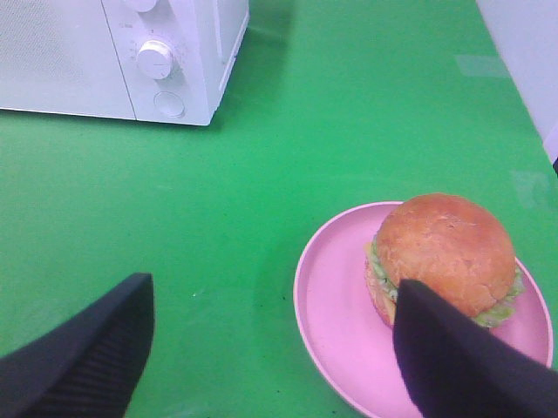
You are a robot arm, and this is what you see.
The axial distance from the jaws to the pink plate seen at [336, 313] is 21.6 cm.
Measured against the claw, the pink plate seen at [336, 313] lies right.
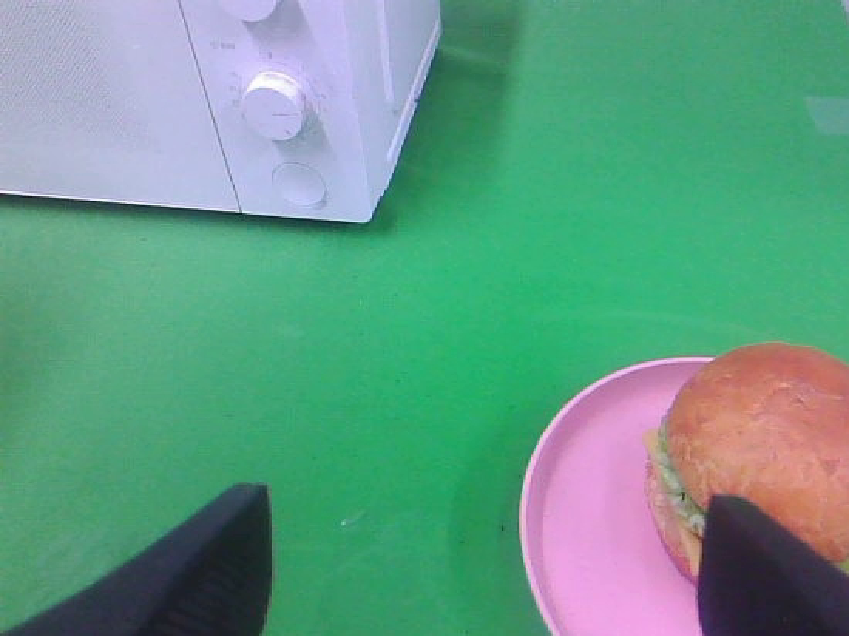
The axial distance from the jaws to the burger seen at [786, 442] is 17.4 cm.
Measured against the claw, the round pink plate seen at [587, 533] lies right.
